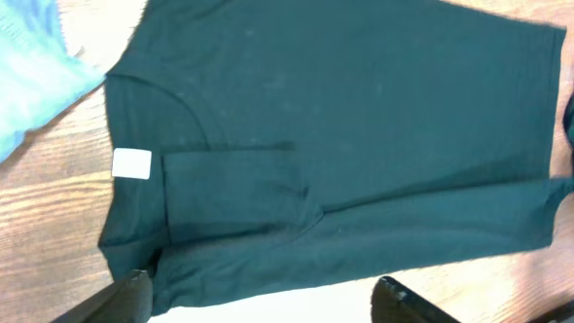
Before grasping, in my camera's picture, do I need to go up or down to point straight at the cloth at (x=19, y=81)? Up.
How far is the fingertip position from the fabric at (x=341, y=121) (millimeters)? 322 mm.
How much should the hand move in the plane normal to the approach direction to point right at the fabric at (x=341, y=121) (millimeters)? Right 95 mm, down 38 mm.
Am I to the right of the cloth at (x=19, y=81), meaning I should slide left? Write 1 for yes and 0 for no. 1
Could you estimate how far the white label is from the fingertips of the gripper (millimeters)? 260 mm.
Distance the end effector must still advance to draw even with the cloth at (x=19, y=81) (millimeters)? 170 mm.
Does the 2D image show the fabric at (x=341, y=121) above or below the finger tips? Above.
